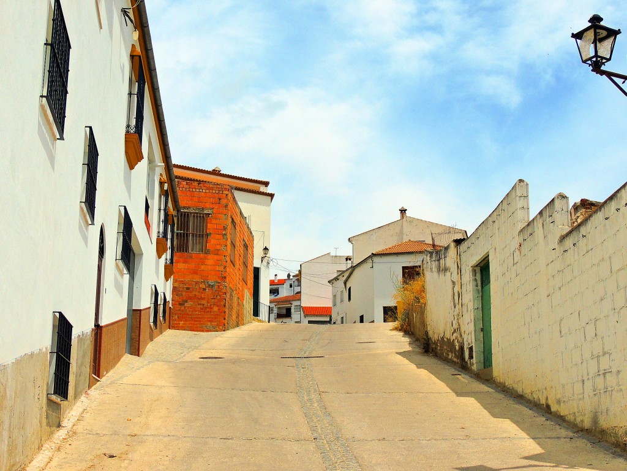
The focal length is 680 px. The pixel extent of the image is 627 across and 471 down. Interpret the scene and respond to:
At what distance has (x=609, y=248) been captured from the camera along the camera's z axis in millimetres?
8078

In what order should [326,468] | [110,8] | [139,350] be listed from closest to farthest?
[326,468] < [110,8] < [139,350]

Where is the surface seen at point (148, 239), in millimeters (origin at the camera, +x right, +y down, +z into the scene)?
(-3753, 91, 15398)

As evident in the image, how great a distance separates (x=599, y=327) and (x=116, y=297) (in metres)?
7.72

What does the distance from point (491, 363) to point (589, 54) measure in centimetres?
679

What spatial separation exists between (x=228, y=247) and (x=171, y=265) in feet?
11.0

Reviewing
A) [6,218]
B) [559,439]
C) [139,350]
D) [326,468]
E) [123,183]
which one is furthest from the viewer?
[139,350]

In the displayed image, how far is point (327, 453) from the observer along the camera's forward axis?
758 centimetres

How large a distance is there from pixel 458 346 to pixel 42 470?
10522mm

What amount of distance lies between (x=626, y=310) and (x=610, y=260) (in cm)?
69

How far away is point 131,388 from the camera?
34.1 feet

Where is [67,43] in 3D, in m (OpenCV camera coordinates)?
(-2.55, -1.99, 7.03)

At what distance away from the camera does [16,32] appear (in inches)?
207

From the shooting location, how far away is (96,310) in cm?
1038

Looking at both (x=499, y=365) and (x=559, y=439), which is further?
(x=499, y=365)

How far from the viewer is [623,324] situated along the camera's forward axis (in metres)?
7.67

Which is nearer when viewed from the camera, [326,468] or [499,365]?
[326,468]

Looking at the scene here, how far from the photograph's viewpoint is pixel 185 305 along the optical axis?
71.3 ft

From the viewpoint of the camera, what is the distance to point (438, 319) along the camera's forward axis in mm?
17188

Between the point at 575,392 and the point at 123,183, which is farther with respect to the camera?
the point at 123,183

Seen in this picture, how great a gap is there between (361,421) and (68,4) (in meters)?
6.31

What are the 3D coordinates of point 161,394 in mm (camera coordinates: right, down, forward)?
(-2300, 2411, 10273)

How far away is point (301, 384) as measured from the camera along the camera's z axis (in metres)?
12.3
